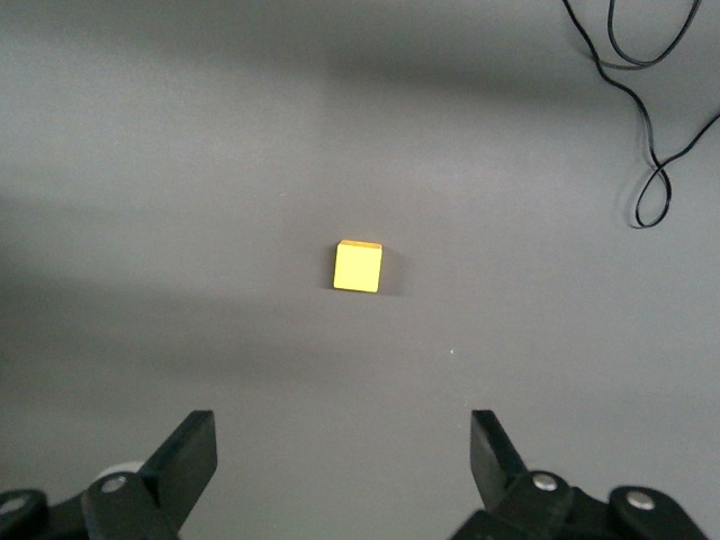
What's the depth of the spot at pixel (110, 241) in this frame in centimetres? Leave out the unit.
53.3
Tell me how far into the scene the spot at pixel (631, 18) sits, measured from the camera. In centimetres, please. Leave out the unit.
48.8
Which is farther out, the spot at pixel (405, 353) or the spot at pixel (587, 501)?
spot at pixel (405, 353)
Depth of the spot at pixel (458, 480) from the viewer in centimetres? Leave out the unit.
58.3
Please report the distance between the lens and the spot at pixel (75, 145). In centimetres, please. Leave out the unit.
51.5
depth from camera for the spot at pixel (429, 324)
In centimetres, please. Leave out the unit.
54.7
